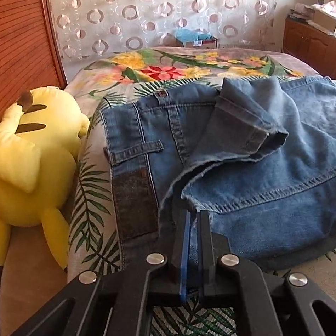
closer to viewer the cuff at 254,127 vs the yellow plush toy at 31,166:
The cuff
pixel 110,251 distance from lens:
0.187 metres
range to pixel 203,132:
0.236 metres
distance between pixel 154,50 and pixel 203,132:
1.165 metres
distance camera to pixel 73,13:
1.421 metres
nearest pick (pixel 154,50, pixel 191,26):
Pixel 154,50
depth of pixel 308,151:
0.211 metres
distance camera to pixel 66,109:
0.519 metres
